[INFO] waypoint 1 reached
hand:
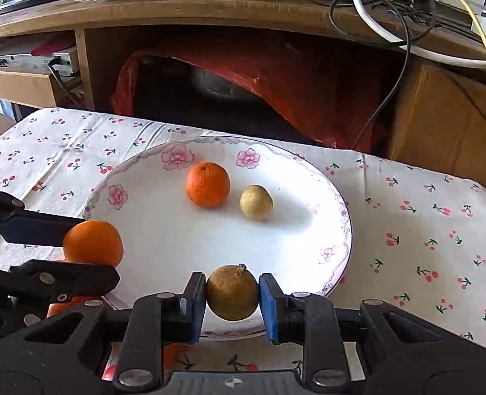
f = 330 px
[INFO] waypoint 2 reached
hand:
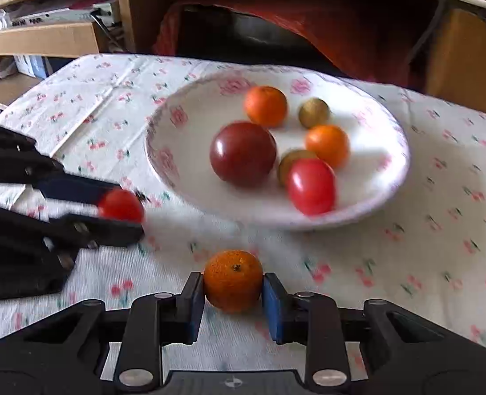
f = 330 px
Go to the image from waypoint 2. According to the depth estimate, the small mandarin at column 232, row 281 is 13 centimeters from the camera.
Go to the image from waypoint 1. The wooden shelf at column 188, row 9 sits 28 centimeters from the camera.
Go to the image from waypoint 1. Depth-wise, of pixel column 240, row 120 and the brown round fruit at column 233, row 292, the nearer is the brown round fruit at column 233, row 292.
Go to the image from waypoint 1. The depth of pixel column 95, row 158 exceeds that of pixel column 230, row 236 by 6 centimeters.
